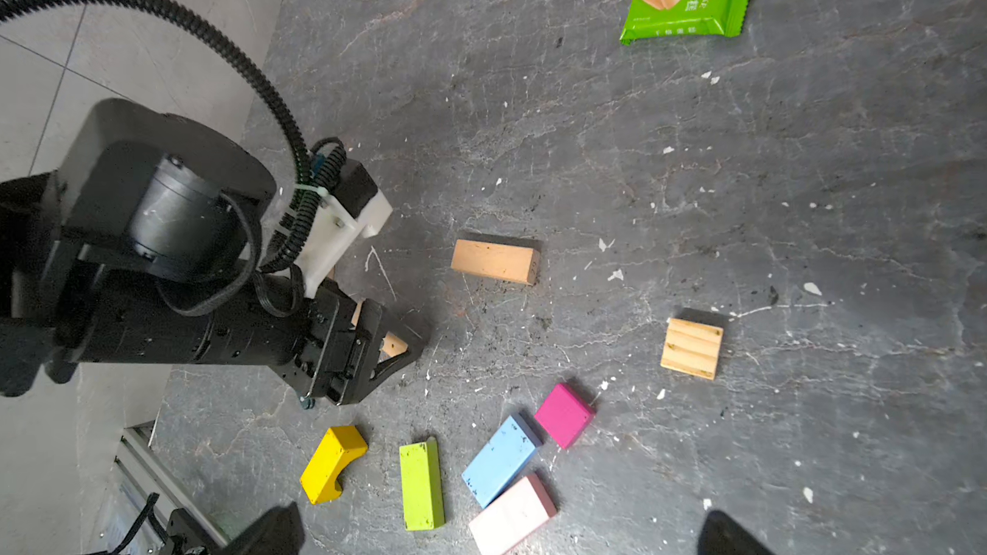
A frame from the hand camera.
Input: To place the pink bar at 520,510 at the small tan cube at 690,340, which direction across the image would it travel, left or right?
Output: right
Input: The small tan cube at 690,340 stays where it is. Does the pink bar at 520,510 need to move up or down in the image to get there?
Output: up
